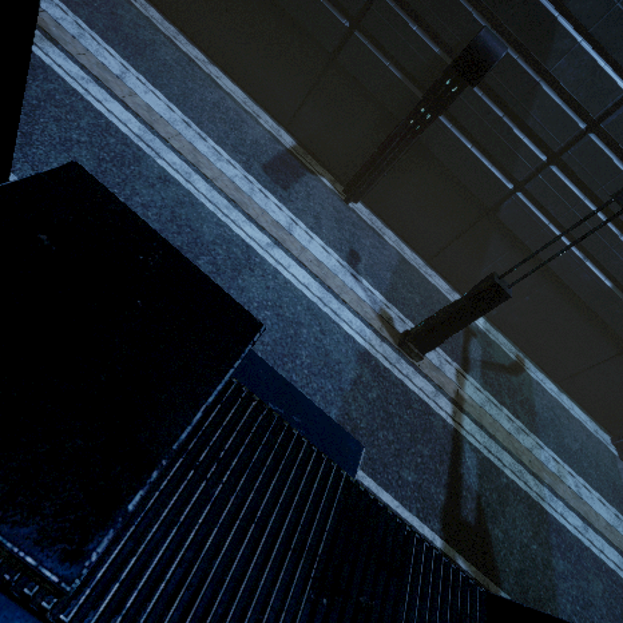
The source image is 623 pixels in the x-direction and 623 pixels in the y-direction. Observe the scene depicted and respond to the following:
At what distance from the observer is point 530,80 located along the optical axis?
1110 centimetres

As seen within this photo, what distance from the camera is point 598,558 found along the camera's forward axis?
33.2ft

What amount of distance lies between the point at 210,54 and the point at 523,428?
13.7m

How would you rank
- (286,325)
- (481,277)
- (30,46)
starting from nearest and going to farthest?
(30,46)
(286,325)
(481,277)

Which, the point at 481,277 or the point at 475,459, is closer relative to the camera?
the point at 475,459

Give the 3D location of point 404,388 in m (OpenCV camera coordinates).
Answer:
(1.93, 1.68, 9.27)

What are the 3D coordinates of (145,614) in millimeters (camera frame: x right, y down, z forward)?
(-504, 917, 1178)

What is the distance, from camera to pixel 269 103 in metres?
13.2

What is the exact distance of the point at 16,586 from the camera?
1029 millimetres

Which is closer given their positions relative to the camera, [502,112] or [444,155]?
[502,112]

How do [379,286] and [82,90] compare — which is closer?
[82,90]

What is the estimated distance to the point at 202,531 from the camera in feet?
4.70

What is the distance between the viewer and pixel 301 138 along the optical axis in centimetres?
1344

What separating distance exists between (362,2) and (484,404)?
1035 centimetres

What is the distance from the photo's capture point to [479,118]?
38.5 ft

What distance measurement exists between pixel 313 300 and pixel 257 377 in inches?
274

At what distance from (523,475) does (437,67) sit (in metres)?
10.0

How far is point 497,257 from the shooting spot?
531 inches

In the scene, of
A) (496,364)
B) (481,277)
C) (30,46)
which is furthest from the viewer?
(481,277)

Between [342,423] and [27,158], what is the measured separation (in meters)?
6.71

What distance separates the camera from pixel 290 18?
11889mm

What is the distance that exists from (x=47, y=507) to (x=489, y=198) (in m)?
13.3

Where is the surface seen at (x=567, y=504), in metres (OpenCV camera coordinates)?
(6.15, 4.75, 10.74)
